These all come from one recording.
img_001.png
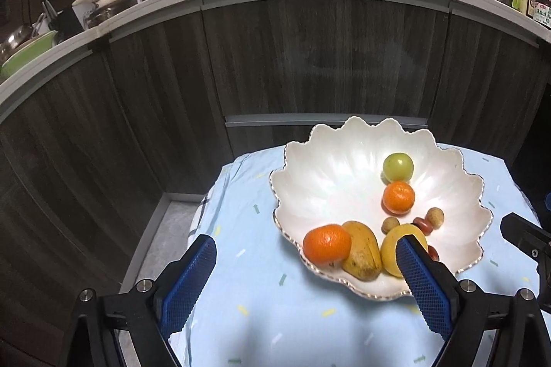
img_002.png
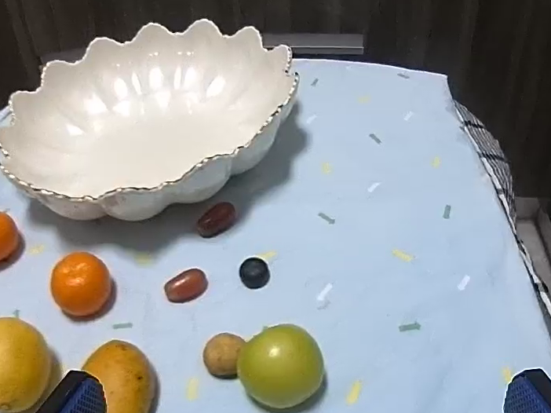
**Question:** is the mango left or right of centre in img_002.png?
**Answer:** left

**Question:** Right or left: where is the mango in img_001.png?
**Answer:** right

